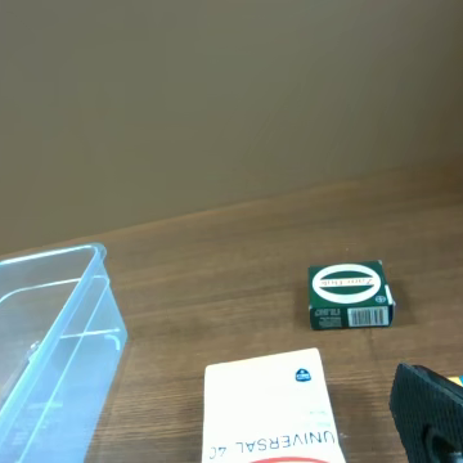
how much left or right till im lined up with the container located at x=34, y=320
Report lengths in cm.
left by 17.3 centimetres

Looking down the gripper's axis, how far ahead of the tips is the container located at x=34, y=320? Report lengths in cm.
27.2 centimetres

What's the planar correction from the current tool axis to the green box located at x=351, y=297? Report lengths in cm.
right by 12.1 centimetres / down by 12.3 centimetres

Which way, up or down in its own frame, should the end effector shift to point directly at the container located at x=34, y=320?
down

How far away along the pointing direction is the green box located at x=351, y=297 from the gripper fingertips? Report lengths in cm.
22.0 centimetres

